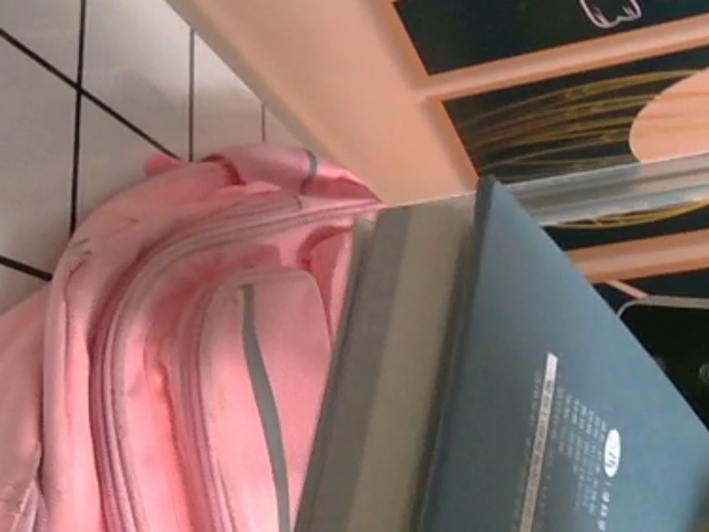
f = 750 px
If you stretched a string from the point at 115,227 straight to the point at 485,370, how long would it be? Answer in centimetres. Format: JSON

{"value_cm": 27.9}

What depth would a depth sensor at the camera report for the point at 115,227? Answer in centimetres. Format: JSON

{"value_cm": 32.7}

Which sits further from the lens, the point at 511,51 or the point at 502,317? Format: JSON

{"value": "point at 511,51"}

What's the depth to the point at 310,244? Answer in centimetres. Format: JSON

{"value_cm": 43.8}

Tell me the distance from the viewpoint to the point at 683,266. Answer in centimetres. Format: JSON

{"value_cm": 81.1}

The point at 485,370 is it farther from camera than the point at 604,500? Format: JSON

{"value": false}

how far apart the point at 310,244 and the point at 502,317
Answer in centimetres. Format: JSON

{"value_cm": 36.5}

